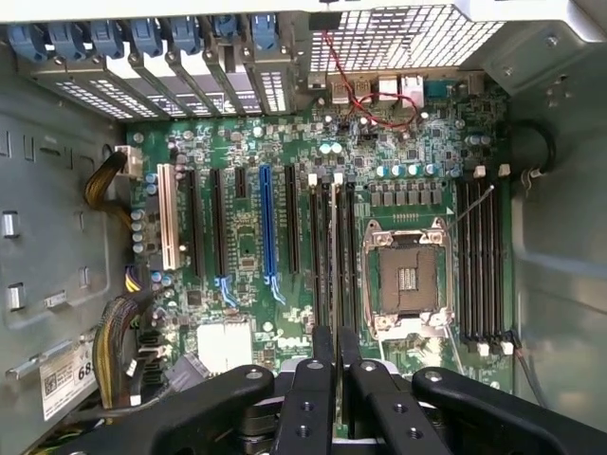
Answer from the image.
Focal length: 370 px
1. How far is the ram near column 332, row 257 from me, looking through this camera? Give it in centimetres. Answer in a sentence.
The z-distance from the camera to the ram near column 332, row 257 is 31 cm.
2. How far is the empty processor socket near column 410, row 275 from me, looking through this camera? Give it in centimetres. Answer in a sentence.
The z-distance from the camera to the empty processor socket near column 410, row 275 is 32 cm.
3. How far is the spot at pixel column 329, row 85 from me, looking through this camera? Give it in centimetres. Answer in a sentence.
The z-distance from the camera to the spot at pixel column 329, row 85 is 29 cm.
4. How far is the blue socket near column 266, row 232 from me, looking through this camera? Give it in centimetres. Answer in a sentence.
The z-distance from the camera to the blue socket near column 266, row 232 is 31 cm.
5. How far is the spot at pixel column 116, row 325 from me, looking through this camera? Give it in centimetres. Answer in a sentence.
The z-distance from the camera to the spot at pixel column 116, row 325 is 24 cm.
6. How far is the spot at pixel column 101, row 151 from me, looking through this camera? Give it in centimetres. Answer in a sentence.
The z-distance from the camera to the spot at pixel column 101, row 151 is 28 cm.
